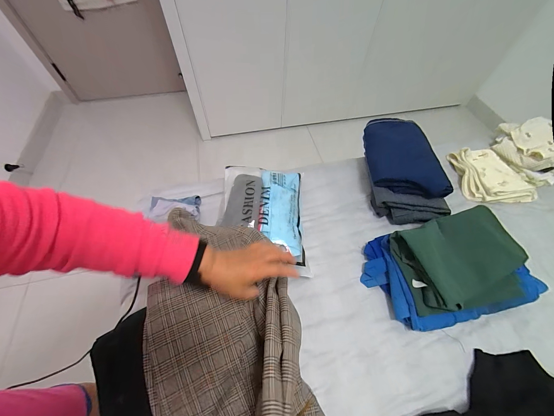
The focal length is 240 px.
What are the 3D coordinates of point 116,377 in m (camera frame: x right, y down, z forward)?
(-0.289, 0.304, 0.427)

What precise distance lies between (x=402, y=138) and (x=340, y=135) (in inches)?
47.98

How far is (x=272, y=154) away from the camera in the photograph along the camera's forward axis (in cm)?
169.4

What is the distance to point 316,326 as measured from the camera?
534 millimetres

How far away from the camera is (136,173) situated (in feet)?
7.53

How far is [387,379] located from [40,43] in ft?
8.09

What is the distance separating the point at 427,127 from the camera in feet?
6.42

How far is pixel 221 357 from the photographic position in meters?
0.42

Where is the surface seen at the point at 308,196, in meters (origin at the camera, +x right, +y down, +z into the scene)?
(0.099, -0.036, 0.734)

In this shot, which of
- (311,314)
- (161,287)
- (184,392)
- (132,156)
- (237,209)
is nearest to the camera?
(184,392)

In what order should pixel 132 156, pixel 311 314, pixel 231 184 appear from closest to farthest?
pixel 311 314
pixel 231 184
pixel 132 156

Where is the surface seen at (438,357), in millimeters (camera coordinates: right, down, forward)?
(345, 320, 507)

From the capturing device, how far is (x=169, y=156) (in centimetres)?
216.7

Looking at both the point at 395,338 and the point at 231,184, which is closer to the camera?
the point at 395,338

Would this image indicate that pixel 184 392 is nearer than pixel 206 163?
Yes

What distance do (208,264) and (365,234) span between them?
1.540 ft

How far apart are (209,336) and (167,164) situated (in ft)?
6.77

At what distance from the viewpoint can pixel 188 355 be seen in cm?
41.5

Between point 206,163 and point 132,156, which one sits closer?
point 206,163

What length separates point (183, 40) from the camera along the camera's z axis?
135.9 cm

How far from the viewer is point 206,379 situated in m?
0.41

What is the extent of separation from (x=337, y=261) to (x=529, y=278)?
43.1 centimetres

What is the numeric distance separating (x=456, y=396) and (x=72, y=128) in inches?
104.79
